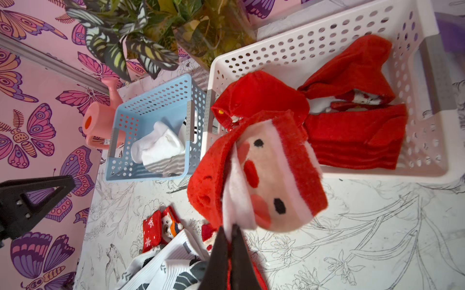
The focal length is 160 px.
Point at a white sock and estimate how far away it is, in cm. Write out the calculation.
Location: (136, 147)
Opposite edges: (132, 159), (162, 122)
Apparent span = √((162 - 132)² + (159 - 122)²) = 48 px
True span ≈ 13.8 cm
Depth = focal length × true span / apparent span = 160 × 13.8 / 48 = 46.0 cm
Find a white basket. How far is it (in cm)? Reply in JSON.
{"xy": [291, 54], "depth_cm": 29.5}
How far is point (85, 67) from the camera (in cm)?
63.4
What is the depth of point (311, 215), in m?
0.091
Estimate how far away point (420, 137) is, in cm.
18.5
